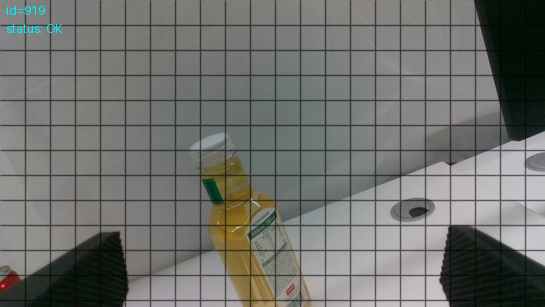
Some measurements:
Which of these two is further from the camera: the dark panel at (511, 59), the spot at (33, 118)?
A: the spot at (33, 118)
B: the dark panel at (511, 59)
A
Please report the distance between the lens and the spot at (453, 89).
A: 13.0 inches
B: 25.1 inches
B
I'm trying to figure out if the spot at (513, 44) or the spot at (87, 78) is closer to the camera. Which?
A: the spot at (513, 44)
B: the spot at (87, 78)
A
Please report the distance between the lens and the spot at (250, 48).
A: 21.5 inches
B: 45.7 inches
A
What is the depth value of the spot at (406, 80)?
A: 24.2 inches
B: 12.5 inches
A
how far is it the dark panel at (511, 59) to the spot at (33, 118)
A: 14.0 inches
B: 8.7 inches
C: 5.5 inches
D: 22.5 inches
D
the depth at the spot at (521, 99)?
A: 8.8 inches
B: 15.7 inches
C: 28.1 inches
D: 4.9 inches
B
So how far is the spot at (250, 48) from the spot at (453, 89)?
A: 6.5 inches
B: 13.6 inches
B
